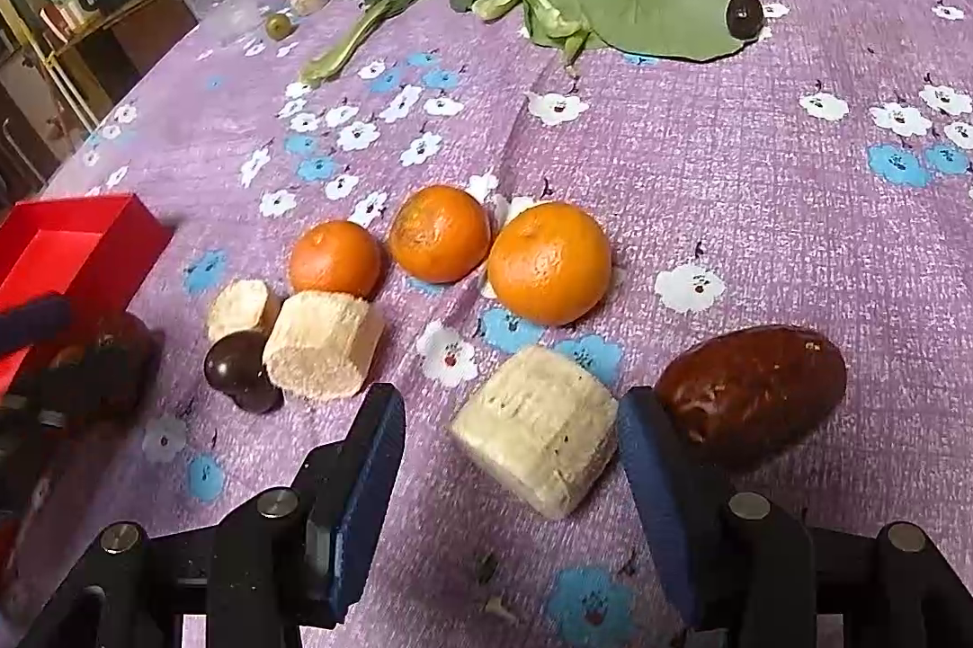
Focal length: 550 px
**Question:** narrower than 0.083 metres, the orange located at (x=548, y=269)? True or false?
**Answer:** true

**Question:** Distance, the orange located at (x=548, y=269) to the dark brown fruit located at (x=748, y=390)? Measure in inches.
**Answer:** I get 2.4 inches.

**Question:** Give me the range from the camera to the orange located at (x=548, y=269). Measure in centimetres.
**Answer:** 14.9 centimetres or so.

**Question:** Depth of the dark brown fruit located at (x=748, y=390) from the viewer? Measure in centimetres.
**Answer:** It's about 11.1 centimetres away.

